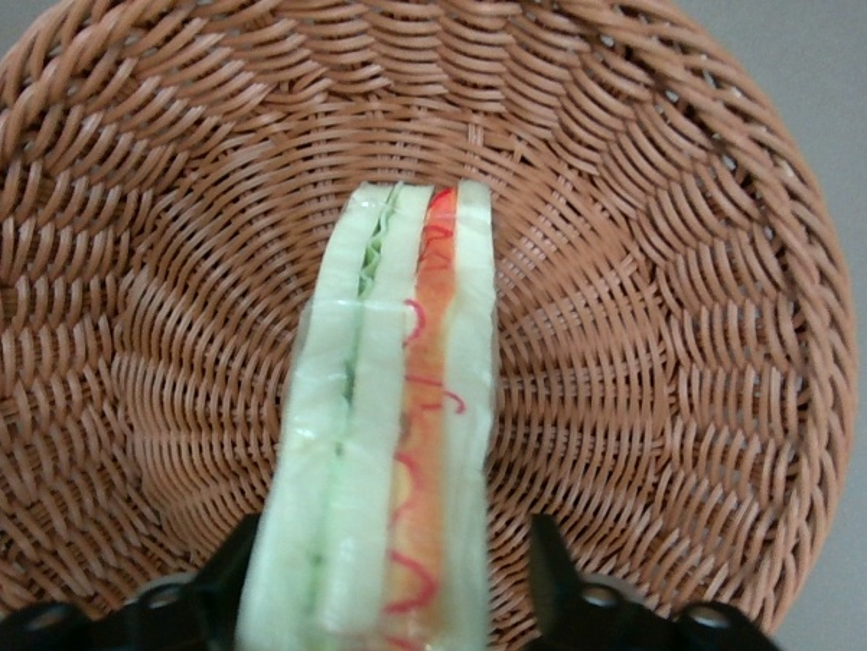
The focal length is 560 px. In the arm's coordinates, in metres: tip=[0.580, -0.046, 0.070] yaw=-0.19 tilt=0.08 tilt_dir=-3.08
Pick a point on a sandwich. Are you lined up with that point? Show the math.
Sandwich: at (391, 477)
Spot straight below the gripper: (403, 533)
Error right in the image ≈ 0.004 m
Error up in the image ≈ 0.033 m
Image right, in the arm's axes = (cos(yaw), sin(yaw)) = (cos(-0.19), sin(-0.19)) = (0.982, -0.189)
Image up, in the arm's axes = (-sin(yaw), cos(yaw)) = (0.189, 0.982)
Move = error right × image right + error up × image up = 0.004 × (0.982, -0.189) + 0.033 × (0.189, 0.982) = (0.010, 0.032) m
Goal = tip + move = (0.580, -0.046) + (0.010, 0.032) = (0.590, -0.014) m
Length of the move = √(0.010² + 0.032²) = 0.034 m
Lined up (within 0.02 m)? 0.034 ≥ 0.02, so no
